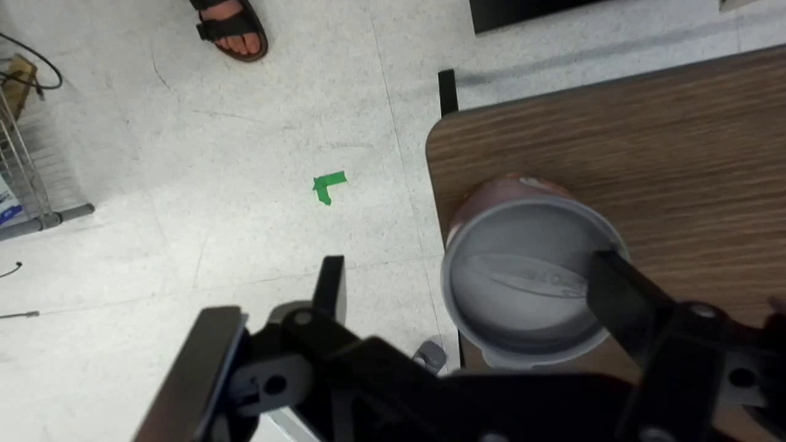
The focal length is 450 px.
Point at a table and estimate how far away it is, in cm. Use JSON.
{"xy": [694, 184], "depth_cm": 18.4}
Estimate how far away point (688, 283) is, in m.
0.196
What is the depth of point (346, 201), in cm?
96.2
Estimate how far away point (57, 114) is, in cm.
105.0
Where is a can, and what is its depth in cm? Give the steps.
Position in the image: (525, 276)
Edges: (444, 254), (586, 292)
Size in pixels = √((586 − 444)² + (292 − 254)²) = 147 px
True size ≈ 4.9 cm
Distance from the camera = focal length × true size ÷ size in pixels = 450 × 4.9 ÷ 147 = 15.0 cm
